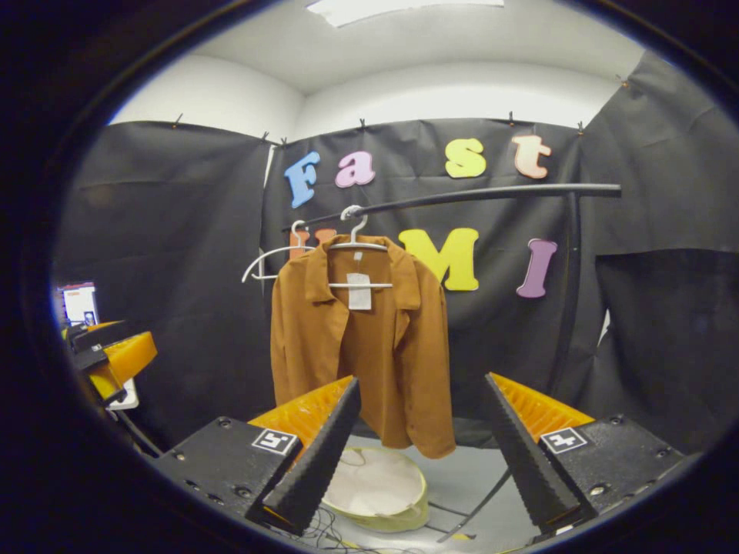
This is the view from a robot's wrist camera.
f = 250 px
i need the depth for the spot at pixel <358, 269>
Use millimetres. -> roughly 557 mm
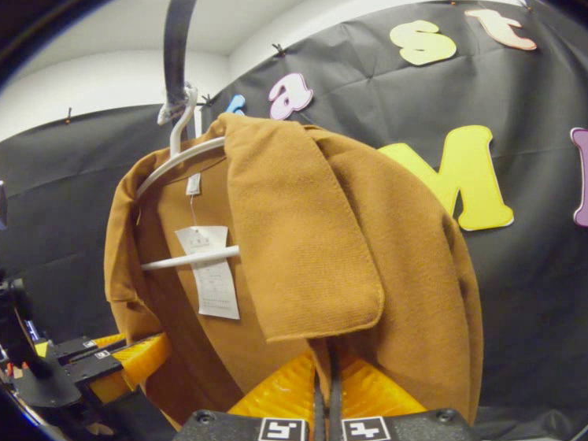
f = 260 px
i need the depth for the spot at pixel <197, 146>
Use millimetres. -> roughly 189 mm
